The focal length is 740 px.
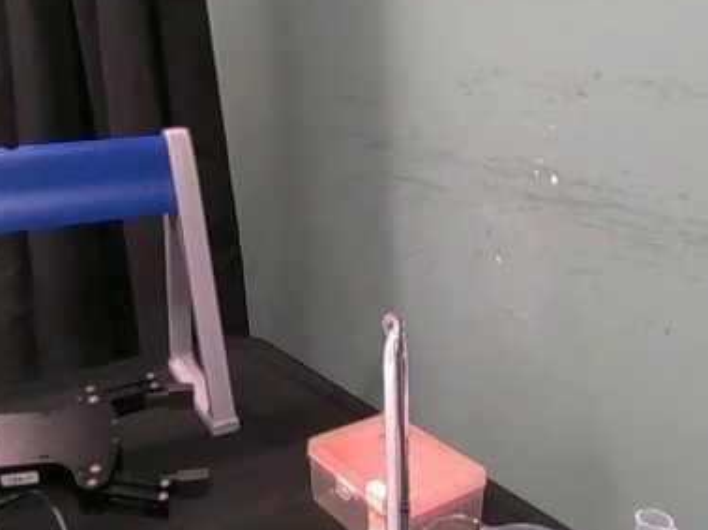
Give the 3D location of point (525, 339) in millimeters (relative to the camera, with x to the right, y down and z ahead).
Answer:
(214, 94, 917)

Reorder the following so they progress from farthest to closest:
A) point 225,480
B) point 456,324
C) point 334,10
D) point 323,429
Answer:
point 334,10 → point 456,324 → point 323,429 → point 225,480

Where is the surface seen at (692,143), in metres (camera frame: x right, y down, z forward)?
(0.314, -0.112, 0.690)

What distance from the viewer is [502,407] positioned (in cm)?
97.4

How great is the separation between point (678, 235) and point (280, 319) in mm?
927

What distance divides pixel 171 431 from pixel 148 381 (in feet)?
0.701

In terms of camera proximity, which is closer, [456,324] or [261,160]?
[456,324]

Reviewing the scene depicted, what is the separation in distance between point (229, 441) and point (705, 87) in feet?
1.769

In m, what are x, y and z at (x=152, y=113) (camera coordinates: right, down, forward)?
(-0.259, -0.194, 0.962)

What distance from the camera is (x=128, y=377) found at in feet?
2.680

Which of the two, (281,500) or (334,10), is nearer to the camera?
(281,500)

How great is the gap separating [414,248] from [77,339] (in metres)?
0.544

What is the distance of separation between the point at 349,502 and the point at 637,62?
50.3 cm

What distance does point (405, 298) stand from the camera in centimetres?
112.2

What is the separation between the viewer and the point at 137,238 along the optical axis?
1.022 metres

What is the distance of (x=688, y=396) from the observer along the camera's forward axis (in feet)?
2.407

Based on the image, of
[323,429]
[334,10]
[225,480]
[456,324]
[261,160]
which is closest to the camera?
[225,480]

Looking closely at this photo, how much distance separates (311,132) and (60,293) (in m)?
0.482

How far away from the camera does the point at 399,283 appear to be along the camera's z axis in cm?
112.4

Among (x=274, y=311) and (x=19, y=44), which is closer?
(x=19, y=44)

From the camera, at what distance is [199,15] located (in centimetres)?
98.1

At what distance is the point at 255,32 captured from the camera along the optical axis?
1362mm

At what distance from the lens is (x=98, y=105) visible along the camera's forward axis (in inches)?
41.79
